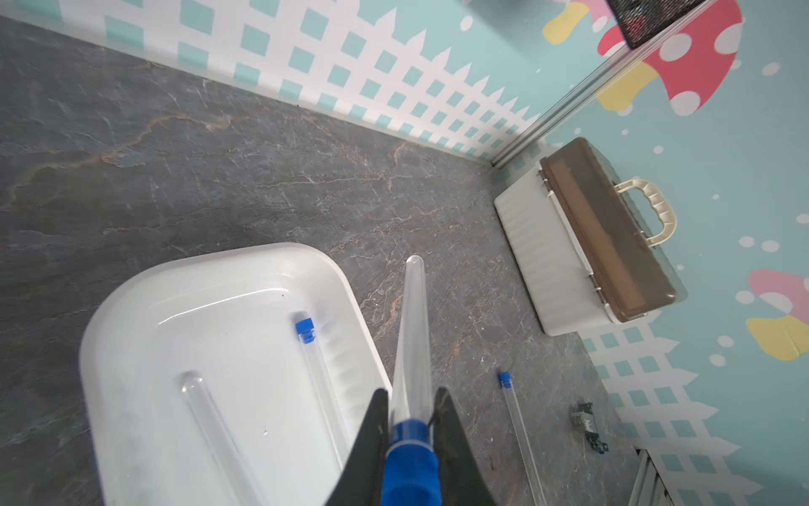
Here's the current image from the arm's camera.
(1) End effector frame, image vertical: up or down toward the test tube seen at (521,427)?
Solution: Down
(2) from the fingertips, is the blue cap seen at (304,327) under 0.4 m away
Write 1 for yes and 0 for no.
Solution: 1
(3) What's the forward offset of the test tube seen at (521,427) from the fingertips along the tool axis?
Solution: 0.186 m
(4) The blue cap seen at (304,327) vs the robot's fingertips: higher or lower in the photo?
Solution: Higher
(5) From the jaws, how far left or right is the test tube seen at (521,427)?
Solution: 0.160 m to the right
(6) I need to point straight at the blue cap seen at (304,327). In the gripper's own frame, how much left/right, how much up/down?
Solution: 0.099 m to the left / 0.100 m down
